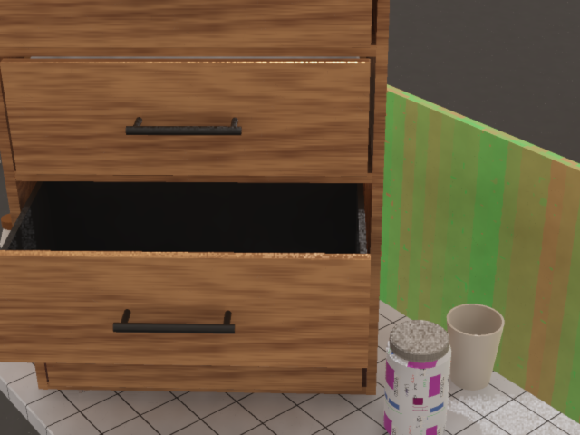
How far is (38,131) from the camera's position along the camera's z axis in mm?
1259

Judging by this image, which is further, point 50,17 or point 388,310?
point 388,310

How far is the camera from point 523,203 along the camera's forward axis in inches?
68.81

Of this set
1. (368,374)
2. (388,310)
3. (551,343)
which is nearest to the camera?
(368,374)

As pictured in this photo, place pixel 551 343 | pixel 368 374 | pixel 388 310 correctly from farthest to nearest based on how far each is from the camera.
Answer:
pixel 551 343 → pixel 388 310 → pixel 368 374

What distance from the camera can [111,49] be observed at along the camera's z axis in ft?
3.99

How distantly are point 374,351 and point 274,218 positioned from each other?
0.22m

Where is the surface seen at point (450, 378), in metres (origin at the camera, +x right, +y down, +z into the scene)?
(0.225, 0.225, 1.477)

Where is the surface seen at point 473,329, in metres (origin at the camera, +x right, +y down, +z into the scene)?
(0.256, 0.156, 1.475)

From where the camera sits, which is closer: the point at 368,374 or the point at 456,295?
the point at 368,374

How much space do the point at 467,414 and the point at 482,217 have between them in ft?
1.67

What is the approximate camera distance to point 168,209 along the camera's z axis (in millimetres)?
1397

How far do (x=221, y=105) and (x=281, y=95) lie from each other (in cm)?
7.2

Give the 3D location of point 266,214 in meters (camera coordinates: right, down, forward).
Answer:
(-0.031, -0.004, 1.395)

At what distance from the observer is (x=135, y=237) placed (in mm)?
1421

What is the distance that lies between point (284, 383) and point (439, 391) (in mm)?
224

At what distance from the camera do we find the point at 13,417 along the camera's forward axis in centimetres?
254.7

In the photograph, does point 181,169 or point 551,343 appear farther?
point 551,343

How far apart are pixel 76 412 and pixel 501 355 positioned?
83.1 centimetres

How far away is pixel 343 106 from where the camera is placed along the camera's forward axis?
1228 mm

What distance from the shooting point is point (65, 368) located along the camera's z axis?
1.43 meters

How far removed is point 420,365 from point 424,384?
0.03 meters

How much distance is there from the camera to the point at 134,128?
3.986ft
